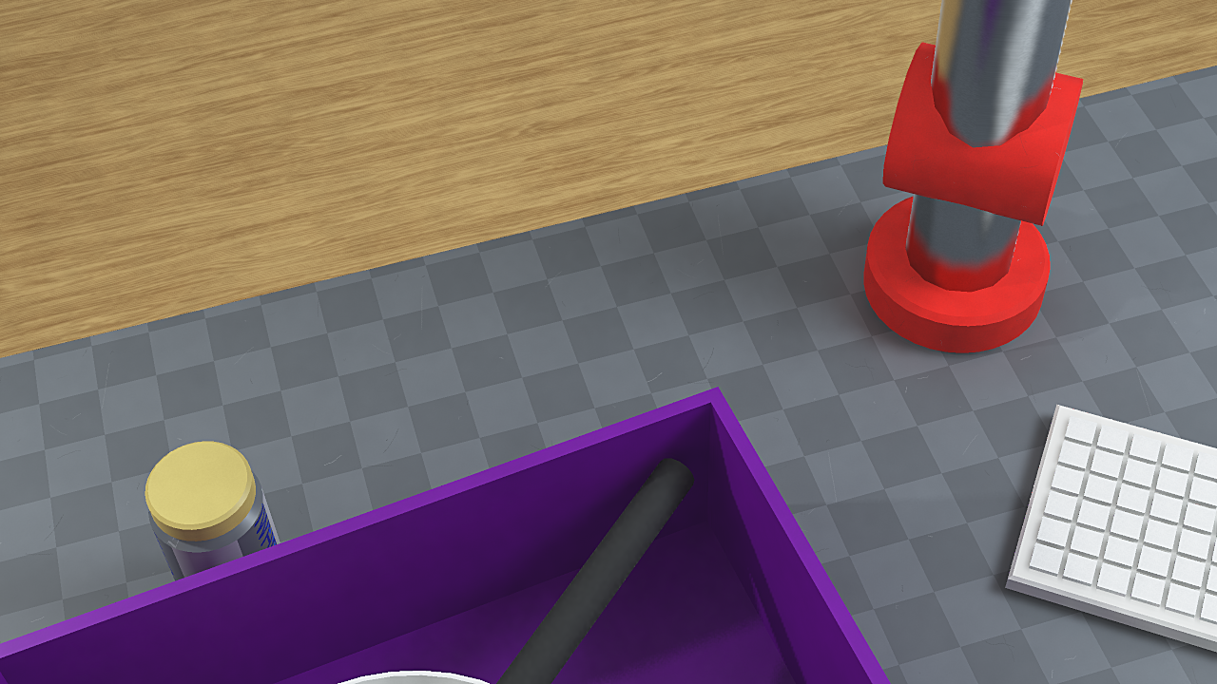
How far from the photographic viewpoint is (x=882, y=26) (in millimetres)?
2362

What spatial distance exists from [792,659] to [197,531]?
1.064ft

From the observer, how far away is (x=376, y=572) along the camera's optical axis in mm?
923

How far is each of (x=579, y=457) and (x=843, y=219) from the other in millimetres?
338

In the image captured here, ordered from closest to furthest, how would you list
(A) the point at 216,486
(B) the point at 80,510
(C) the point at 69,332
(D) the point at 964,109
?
(A) the point at 216,486 < (D) the point at 964,109 < (B) the point at 80,510 < (C) the point at 69,332

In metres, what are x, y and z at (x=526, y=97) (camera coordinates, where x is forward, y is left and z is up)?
(2.295, 0.108, 0.323)

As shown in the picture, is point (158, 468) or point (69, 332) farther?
point (69, 332)

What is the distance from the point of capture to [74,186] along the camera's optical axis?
2.22 m

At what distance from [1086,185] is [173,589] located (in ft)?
2.19

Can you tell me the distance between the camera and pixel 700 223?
46.15 inches

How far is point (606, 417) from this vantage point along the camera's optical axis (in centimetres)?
107.4

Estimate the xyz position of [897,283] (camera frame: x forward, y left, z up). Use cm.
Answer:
(108.9, -18.1, 3.7)

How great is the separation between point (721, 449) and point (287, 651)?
260mm

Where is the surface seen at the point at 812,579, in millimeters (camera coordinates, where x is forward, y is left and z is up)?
(862, -101, -118)

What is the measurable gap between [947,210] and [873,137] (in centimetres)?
121.9

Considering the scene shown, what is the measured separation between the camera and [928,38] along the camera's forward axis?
234.4 cm

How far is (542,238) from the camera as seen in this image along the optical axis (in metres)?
1.17

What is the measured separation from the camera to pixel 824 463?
1049 mm

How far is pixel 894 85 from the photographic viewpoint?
2.29 meters

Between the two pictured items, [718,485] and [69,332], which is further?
[69,332]

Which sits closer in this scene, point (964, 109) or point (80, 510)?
point (964, 109)

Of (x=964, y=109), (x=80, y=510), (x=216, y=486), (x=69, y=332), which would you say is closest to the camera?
(x=216, y=486)

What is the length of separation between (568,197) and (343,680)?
4.186 ft
